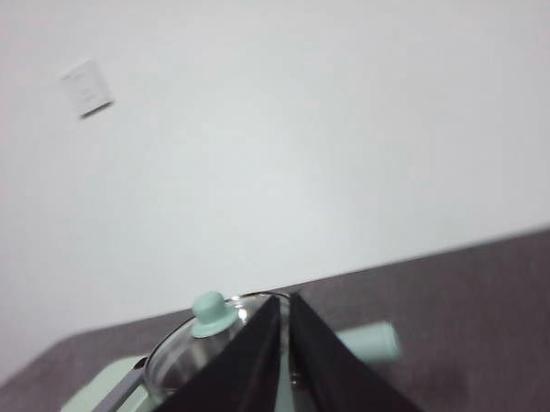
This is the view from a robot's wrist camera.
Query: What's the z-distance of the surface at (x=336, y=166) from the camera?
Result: approximately 0.752m
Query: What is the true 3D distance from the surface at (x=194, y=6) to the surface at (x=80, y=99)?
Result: approximately 0.301m
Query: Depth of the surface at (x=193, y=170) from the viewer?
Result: approximately 0.827m
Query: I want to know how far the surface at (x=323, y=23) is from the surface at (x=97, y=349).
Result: approximately 0.798m
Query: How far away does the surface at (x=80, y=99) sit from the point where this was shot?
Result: approximately 0.842m
